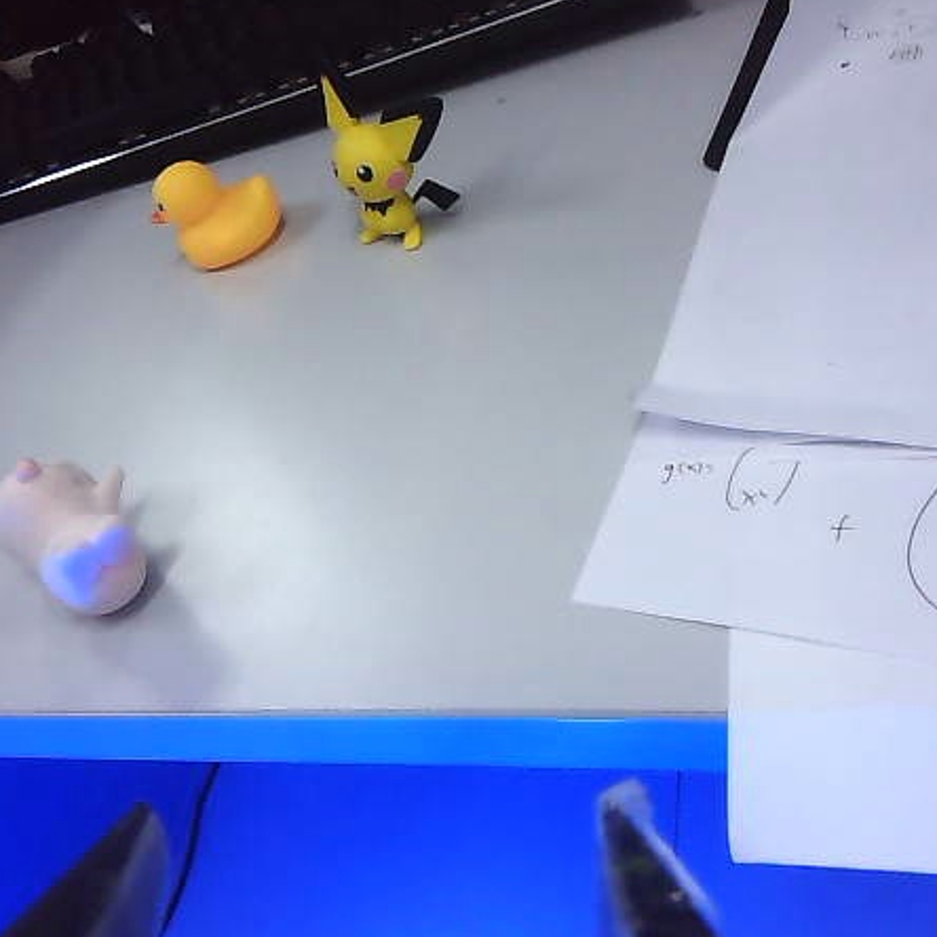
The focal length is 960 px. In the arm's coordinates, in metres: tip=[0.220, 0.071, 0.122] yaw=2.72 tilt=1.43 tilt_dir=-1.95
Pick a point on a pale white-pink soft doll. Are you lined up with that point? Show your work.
Pale white-pink soft doll: pixel (60, 520)
Spot straight below the gripper: below the picture
Offset right in the picture ~ -0.138 m
Offset up in the picture ~ 0.146 m
Picture right, in the arm's axes = (cos(yaw), sin(yaw)) = (cos(2.72), sin(2.72)) = (-0.912, 0.409)
Picture up, in the arm's axes = (-sin(yaw), cos(yaw)) = (-0.409, -0.912)
Move = offset right * picture right + offset up * picture up = -0.138 * (-0.912, 0.409) + 0.146 * (-0.409, -0.912) = (0.066, -0.190) m
New position = tip + move = (0.220, 0.071) + (0.066, -0.190) = (0.286, -0.119) m
Distance to move = sqrt(0.066**2 + (-0.190)**2) = 0.201 m
Lined up (within 0.02 m)? 0.201 >= 0.02, so no
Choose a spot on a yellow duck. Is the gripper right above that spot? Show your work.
Yellow duck: pixel (228, 220)
Spot straight below the gripper: below the picture
Offset right in the picture ~ -0.129 m
Offset up in the picture ~ 0.331 m
Picture right, in the arm's axes = (cos(yaw), sin(yaw)) = (cos(2.72), sin(2.72)) = (-0.912, 0.409)
Picture up, in the arm's axes = (-sin(yaw), cos(yaw)) = (-0.409, -0.912)
Move = offset right * picture right + offset up * picture up = -0.129 * (-0.912, 0.409) + 0.331 * (-0.409, -0.912) = (-0.018, -0.355) m
New position = tip + move = (0.220, 0.071) + (-0.018, -0.355) = (0.202, -0.284) m
Distance to move = sqrt((-0.018)**2 + (-0.355)**2) = 0.355 m
Lined up (within 0.02 m)? 0.355 >= 0.02, so no
